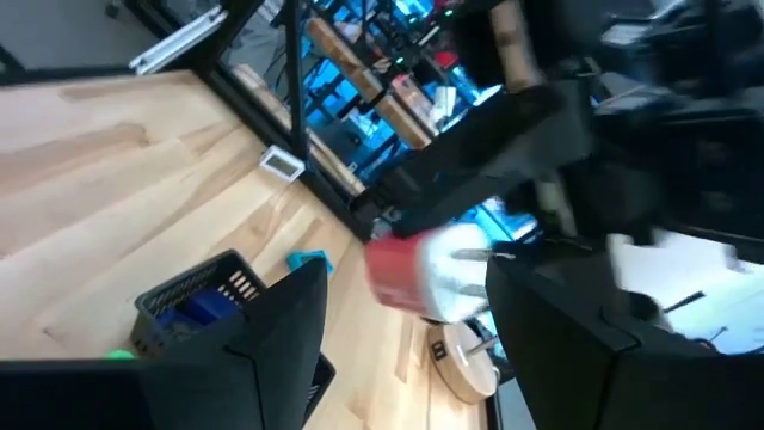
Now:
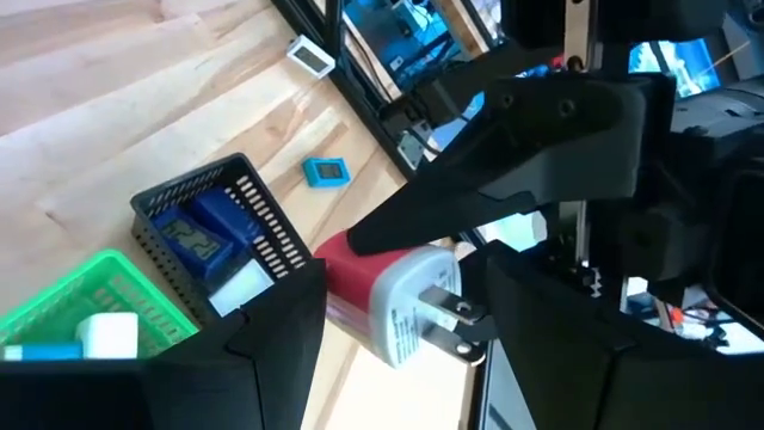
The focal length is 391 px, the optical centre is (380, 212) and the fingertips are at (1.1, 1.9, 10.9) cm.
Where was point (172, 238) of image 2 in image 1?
[174, 336]
